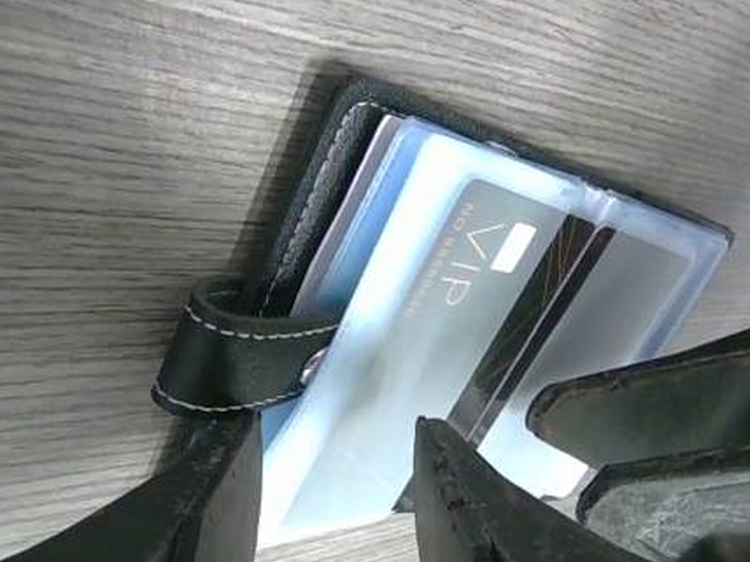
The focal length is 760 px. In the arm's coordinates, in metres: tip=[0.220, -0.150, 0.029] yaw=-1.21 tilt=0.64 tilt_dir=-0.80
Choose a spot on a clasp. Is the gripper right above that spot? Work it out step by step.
Clasp: at (237, 370)
Spot straight below the gripper: (319, 411)
Gap right in the picture: about -0.018 m
Gap up in the picture: about 0.020 m
Picture right, in the arm's axes = (cos(yaw), sin(yaw)) = (cos(-1.21), sin(-1.21)) = (0.353, -0.936)
Picture up, in the arm's axes = (-sin(yaw), cos(yaw)) = (0.936, 0.353)
Move = gap right * picture right + gap up * picture up = -0.018 * (0.353, -0.936) + 0.020 * (0.936, 0.353) = (0.012, 0.024) m
Goal = tip + move = (0.220, -0.150) + (0.012, 0.024) = (0.232, -0.126) m
Distance to move = sqrt(0.012^2 + 0.024^2) = 0.027 m
Lined up (within 0.02 m)? 0.027 >= 0.02, so no
